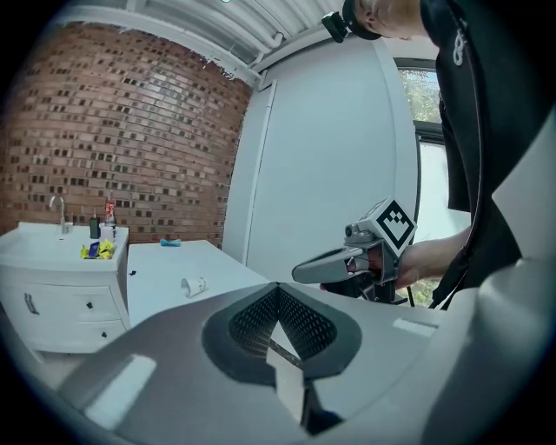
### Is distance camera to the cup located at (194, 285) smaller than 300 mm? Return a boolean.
False

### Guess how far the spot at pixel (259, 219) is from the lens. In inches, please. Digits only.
38.5

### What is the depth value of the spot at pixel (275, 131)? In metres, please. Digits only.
0.911

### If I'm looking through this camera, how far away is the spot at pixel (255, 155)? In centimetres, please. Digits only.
104.5

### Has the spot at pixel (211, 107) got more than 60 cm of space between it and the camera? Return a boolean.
True

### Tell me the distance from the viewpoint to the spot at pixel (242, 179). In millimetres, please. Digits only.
1137

